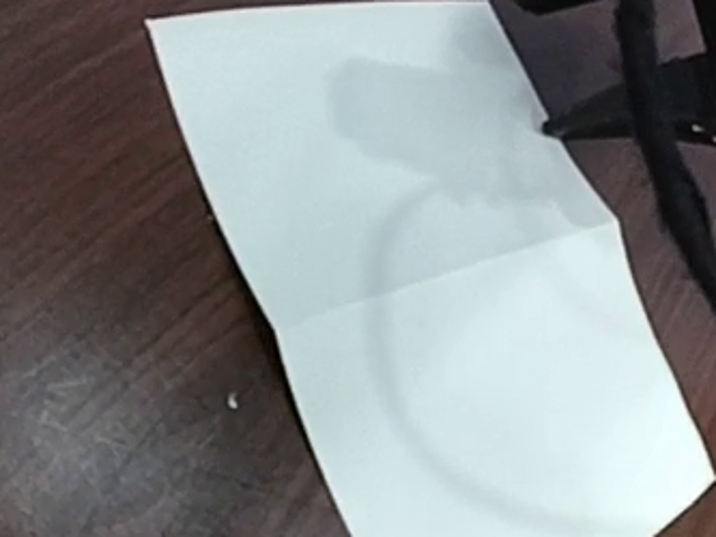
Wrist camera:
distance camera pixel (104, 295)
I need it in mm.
171 mm
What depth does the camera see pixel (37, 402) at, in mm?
154 mm
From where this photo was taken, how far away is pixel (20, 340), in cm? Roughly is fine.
16 cm
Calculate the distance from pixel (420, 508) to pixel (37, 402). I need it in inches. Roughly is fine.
4 in
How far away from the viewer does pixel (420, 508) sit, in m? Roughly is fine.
0.18 m
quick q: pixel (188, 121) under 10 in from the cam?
yes
